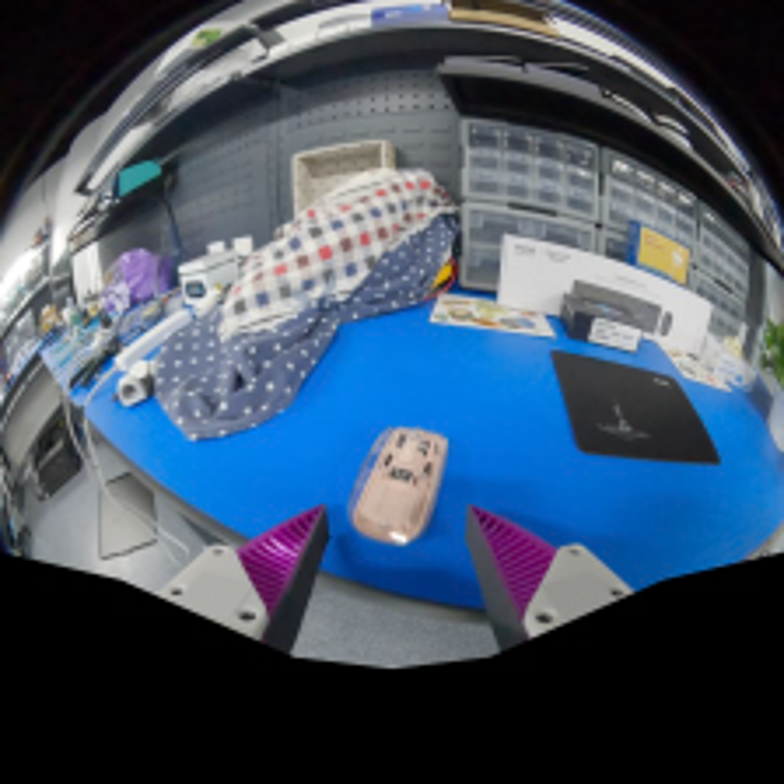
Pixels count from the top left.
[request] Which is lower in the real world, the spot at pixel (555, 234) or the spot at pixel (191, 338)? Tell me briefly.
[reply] The one that's lower is the spot at pixel (191, 338).
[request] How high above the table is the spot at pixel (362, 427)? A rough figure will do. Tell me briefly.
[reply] Measured up from the table, the spot at pixel (362, 427) is at 0 cm.
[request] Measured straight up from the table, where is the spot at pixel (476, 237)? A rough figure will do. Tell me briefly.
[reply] Relative to the table, the height of the spot at pixel (476, 237) is 13 cm.
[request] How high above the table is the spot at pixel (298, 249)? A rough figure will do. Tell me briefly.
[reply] The spot at pixel (298, 249) is 13 cm above the table.
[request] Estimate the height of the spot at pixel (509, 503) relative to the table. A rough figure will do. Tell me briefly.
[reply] The spot at pixel (509, 503) is 0 cm above the table.
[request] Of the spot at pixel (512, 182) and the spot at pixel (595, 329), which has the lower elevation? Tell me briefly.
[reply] The one that's lower is the spot at pixel (595, 329).
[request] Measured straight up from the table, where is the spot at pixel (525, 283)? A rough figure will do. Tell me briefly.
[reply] Relative to the table, the height of the spot at pixel (525, 283) is 6 cm.
